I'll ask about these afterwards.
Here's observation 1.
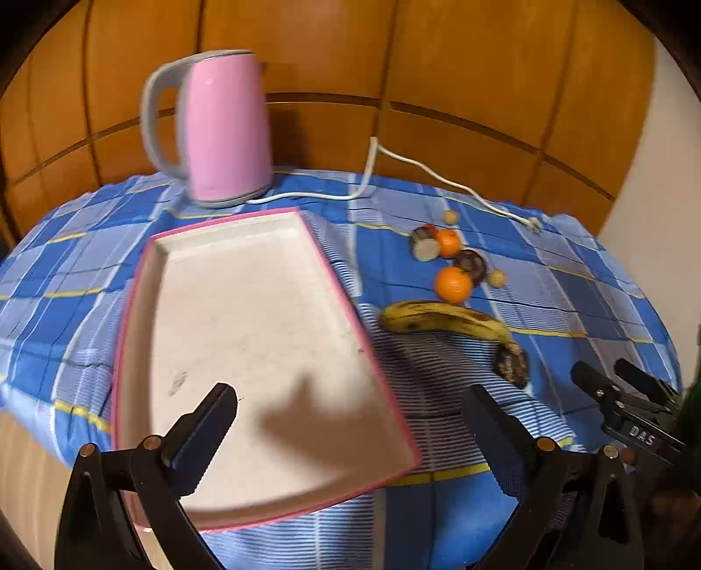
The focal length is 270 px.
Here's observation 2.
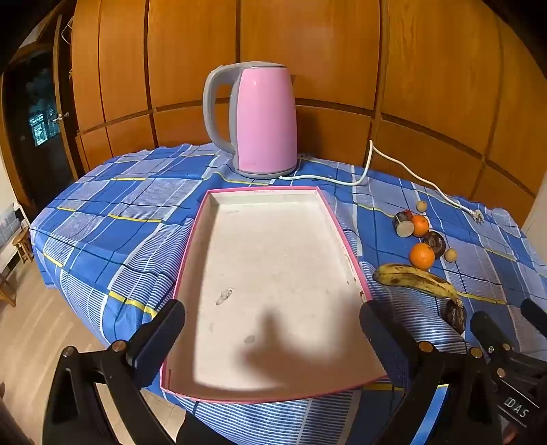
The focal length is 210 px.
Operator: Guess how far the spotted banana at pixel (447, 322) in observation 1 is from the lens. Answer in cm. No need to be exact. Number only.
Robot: 22
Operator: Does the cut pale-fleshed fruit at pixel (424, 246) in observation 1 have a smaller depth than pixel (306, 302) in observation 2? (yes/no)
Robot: no
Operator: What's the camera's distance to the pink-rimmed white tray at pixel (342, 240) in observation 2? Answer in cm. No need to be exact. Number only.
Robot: 24
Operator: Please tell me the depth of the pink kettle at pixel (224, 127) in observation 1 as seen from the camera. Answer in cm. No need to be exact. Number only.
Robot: 27
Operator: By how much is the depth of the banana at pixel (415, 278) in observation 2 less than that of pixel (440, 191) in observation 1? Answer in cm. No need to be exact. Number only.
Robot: 26
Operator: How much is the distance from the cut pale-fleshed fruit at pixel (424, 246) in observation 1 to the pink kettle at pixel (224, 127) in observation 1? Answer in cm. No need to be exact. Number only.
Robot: 30
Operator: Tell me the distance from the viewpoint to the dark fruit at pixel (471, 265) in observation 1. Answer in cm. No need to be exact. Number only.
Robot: 28
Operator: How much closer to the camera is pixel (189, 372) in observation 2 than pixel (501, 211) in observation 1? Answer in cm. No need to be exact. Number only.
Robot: 32
